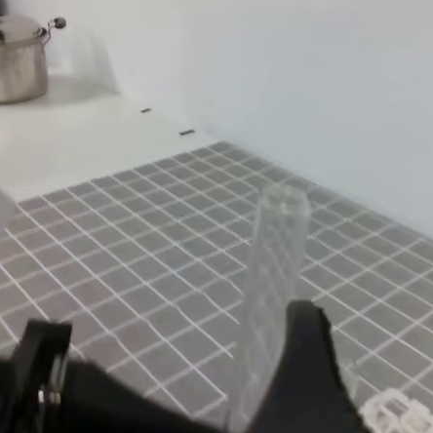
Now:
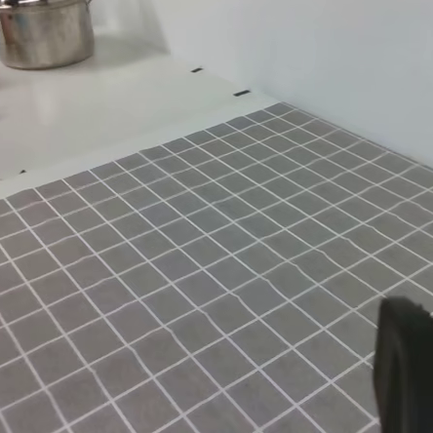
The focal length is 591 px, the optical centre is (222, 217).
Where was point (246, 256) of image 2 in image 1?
[185, 273]
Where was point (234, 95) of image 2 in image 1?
[180, 133]
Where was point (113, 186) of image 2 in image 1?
[63, 211]
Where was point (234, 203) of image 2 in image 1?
[176, 227]
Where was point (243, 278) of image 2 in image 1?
[182, 291]
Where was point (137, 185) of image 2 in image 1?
[87, 210]
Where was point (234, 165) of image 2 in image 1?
[177, 194]
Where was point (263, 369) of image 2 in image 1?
[198, 367]
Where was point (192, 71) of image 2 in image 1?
[141, 111]
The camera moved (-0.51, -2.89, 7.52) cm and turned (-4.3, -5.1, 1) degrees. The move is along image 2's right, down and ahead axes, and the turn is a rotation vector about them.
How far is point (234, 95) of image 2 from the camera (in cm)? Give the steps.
Match in image 1: (180, 133)
Lens distortion: small
With the camera's turn undone = (180, 133) rotated by (4.3, 5.1, -1) degrees = (231, 88)
Shift in y = 88 - 95 = -7 px, too small to triangulate
Depth ≈ 105.0 cm
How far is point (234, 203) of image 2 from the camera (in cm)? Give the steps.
Match in image 1: (176, 227)
Lens distortion: small
With the camera's turn undone = (176, 227) rotated by (4.3, 5.1, -1) degrees = (228, 183)
Shift in y = 183 - 203 = -20 px
Pixels from centre = 183 - 217 = -34 px
Depth = (focal length * move down - pixels from centre * move ahead) / shift = (591 * (-2.89) - (-34) * 7.52) / (-20) = (-1707.99 - (-255.68)) / (-20) = -1452.31 / (-20) = 72.6 cm
